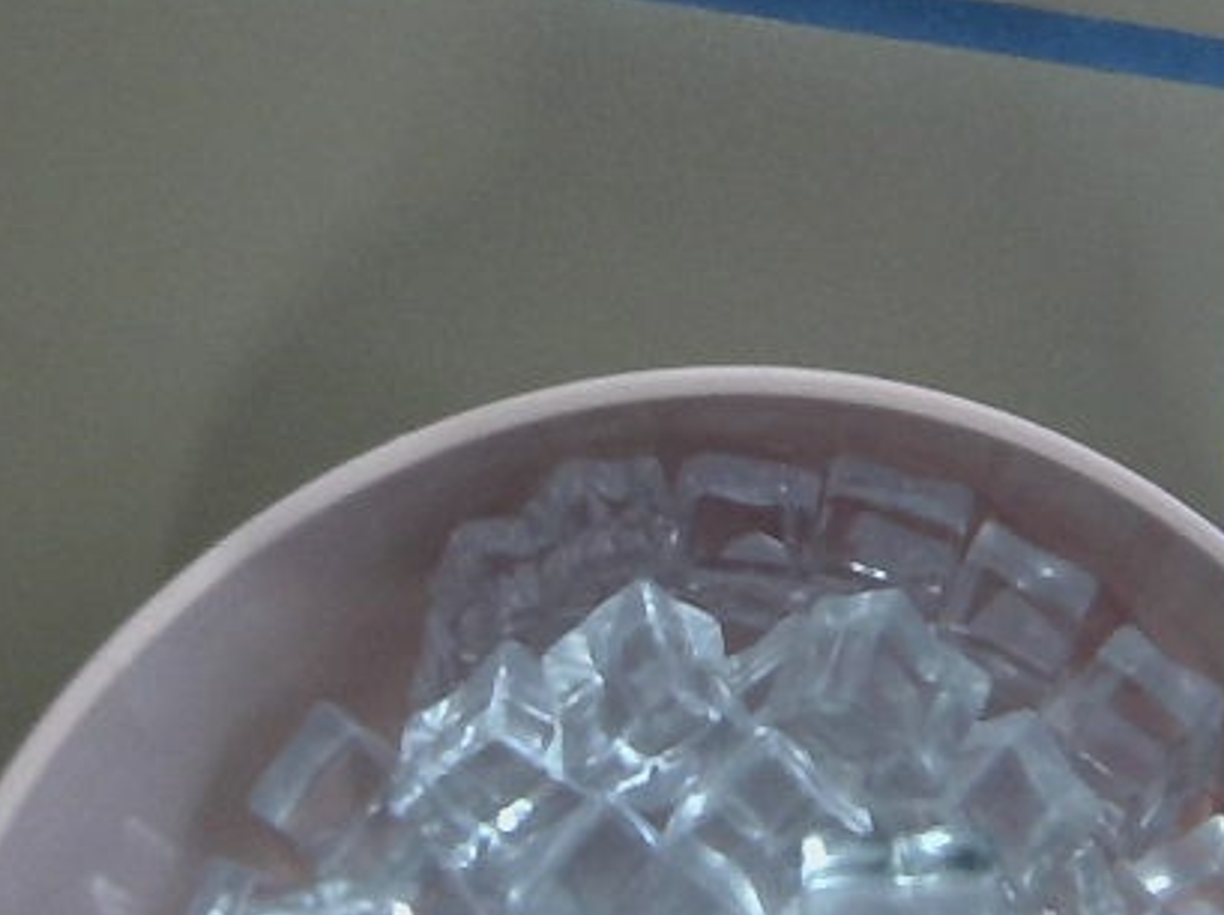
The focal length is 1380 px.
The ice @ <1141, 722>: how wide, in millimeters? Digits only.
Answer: 28
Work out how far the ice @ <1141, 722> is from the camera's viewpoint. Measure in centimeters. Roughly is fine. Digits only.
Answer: 21
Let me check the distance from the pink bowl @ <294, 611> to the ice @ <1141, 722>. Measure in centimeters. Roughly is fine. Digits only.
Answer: 13
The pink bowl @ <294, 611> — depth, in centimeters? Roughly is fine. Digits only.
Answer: 20
